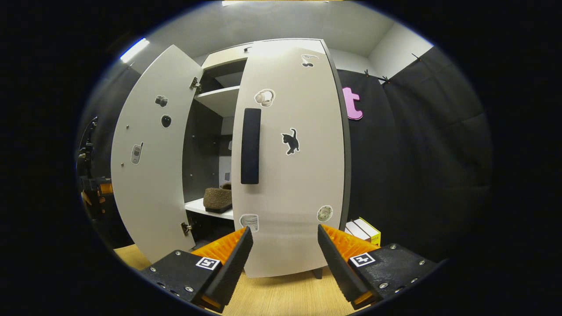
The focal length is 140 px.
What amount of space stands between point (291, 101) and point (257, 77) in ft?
0.518

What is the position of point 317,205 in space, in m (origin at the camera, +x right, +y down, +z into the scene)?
(0.092, 0.128, 0.335)

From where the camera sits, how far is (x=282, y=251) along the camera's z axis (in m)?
0.330

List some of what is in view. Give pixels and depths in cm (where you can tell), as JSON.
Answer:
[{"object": "ceiling light strip", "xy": [132, 50]}, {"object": "books", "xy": [363, 229], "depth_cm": 38.0}]

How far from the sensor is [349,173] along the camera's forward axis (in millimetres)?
343

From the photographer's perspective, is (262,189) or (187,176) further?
(187,176)

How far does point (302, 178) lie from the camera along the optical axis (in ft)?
1.115

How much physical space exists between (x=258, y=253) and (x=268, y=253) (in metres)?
0.031

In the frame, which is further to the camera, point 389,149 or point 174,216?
point 389,149

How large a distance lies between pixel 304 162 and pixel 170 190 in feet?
1.394

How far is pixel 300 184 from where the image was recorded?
339 mm

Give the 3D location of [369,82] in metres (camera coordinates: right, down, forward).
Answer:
(0.783, -0.801, 0.881)

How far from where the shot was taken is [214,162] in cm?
64.3

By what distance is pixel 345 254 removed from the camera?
8.1cm

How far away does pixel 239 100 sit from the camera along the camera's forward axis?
36.4 cm

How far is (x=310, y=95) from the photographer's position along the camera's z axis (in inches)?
14.00

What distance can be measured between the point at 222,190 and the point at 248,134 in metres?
0.213

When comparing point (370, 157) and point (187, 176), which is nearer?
point (187, 176)
